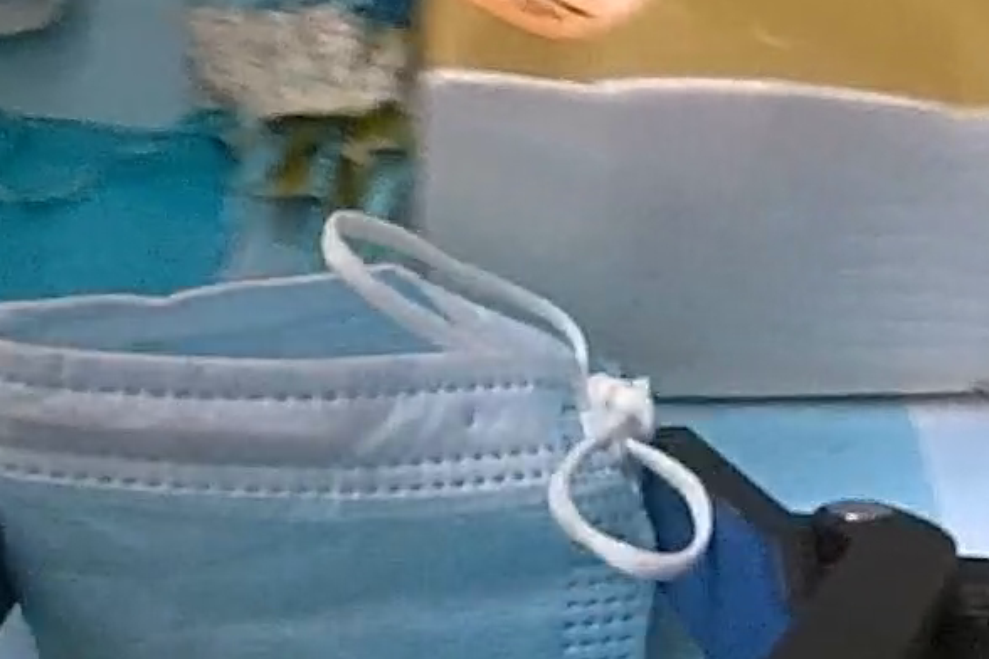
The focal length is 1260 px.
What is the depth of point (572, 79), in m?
0.147
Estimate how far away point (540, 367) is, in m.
0.130
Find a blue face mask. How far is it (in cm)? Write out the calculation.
Location: (349, 481)
Endpoints: (6, 559), (650, 400)
Apparent size = √((650 − 6)² + (559 − 400)²) = 663 px
Actual size ≈ 7.1 cm
Depth = focal length × actual size / apparent size = 1260 × 7.1 / 663 = 13.5 cm
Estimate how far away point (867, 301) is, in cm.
16.6
